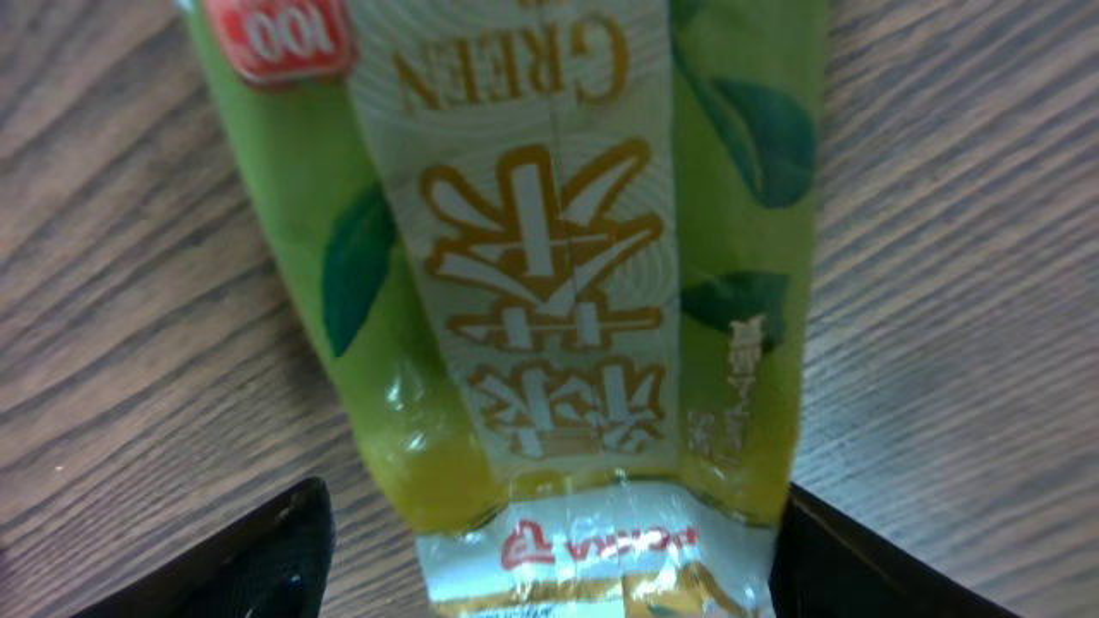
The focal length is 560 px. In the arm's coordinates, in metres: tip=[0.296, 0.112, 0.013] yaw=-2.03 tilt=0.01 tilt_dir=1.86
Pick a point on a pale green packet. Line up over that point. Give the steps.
Pale green packet: pixel (524, 162)
Where the gripper would land: (543, 510)
Error right in the picture ~ -0.002 m
Error up in the picture ~ 0.059 m
Picture right, in the arm's axes = (cos(yaw), sin(yaw)) = (cos(-2.03), sin(-2.03)) = (-0.443, -0.896)
Picture up, in the arm's axes = (-sin(yaw), cos(yaw)) = (0.896, -0.443)
Move = error right * picture right + error up * picture up = -0.002 * (-0.443, -0.896) + 0.059 * (0.896, -0.443) = (0.054, -0.024) m
New position = tip + move = (0.296, 0.112) + (0.054, -0.024) = (0.350, 0.088) m
Distance to move = sqrt(0.054**2 + (-0.024)**2) = 0.059 m
Lined up to begin with (within 0.02 m)? 0.059 >= 0.02, so no
